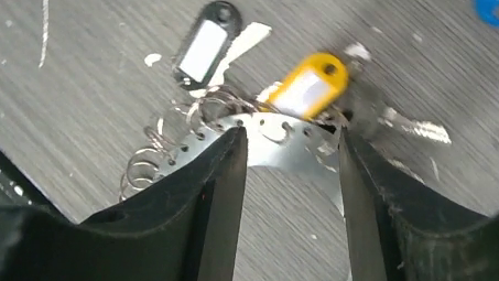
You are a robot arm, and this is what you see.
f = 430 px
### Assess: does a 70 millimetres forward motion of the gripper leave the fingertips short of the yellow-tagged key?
no

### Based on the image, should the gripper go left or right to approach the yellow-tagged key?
right

